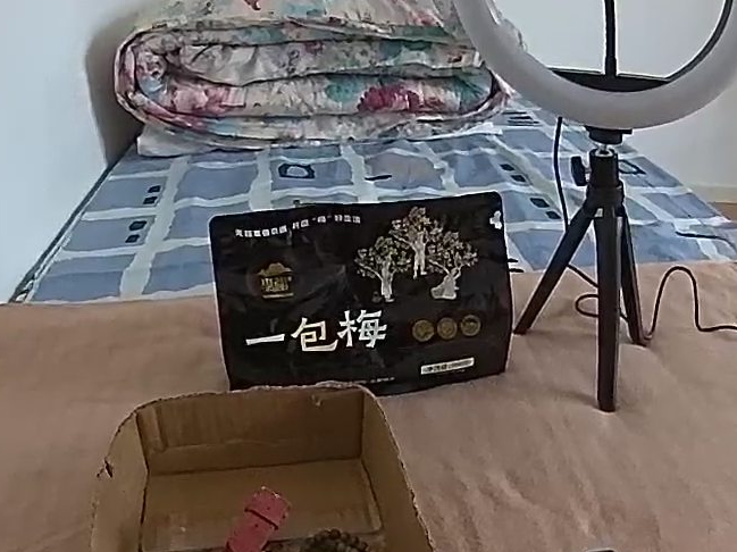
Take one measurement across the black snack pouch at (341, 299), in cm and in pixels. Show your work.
Real size: about 23.6 cm
Edge pixels: (217, 307), (510, 289)
Size in the image = sqrt((510 - 217)^2 + (307 - 289)^2) = 294 px
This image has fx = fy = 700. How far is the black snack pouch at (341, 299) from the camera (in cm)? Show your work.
Distance from the camera = focal length * real size / size in the image = 700 * 23.6 / 294 = 56.2 cm
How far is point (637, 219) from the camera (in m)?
0.882
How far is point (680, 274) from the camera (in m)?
0.700
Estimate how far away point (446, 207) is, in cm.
53.0
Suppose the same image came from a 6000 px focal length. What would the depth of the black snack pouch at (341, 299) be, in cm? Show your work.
Distance from the camera = focal length * real size / size in the image = 6000 * 23.6 / 294 = 481.6 cm
